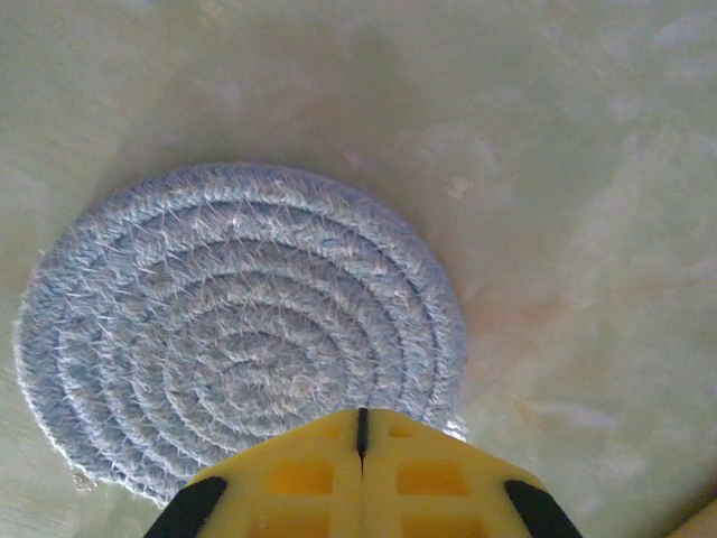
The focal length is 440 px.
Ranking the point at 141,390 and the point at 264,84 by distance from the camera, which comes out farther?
the point at 141,390

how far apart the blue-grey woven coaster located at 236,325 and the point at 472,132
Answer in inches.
Around 2.8 inches.

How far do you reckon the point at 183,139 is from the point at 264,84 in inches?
Around 0.8 inches.

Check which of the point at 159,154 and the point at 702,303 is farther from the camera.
That's the point at 702,303.

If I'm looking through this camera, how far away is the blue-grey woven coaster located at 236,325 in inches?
Maybe 4.3 inches.

